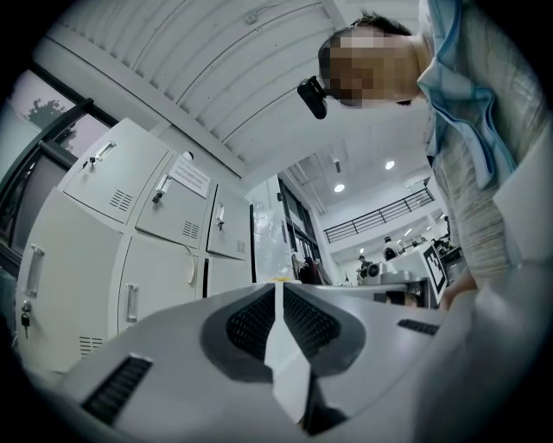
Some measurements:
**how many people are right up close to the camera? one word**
One

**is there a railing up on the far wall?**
Yes, there's a dark railing up high in the background.

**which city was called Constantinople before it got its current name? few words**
Istanbul, in Turkey

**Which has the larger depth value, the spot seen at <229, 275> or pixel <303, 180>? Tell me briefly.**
Pixel <303, 180>, by depth.

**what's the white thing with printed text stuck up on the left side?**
It's a paper sign or notice.

